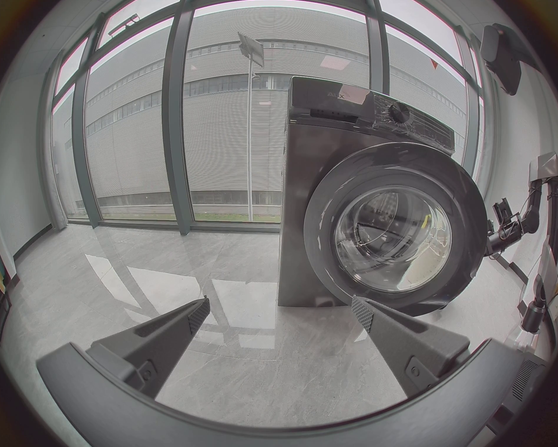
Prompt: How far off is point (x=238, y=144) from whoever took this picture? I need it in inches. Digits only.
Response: 39.9

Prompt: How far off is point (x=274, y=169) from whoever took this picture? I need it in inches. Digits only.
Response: 43.5

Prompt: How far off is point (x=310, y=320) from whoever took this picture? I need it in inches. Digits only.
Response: 23.8

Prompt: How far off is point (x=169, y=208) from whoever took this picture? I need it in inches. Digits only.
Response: 47.4

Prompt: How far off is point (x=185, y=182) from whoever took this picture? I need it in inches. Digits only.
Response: 43.3

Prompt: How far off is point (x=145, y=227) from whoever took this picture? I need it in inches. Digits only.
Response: 48.0

